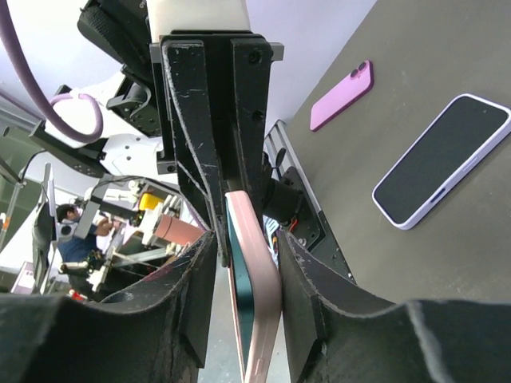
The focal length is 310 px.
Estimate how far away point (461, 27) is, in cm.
38.6
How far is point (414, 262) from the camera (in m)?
0.32
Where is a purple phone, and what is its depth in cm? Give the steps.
Pixel: (359, 81)
Opposite edges: (310, 124), (372, 70)
Size in the image = √((372 − 310)² + (124 − 70)²) = 82 px
Actual size ≈ 14.7 cm
Distance = focal length × actual size / size in the image = 310 × 14.7 / 82 = 55.6 cm
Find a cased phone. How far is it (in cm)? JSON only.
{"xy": [473, 124], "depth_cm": 30.7}
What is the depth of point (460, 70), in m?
0.36
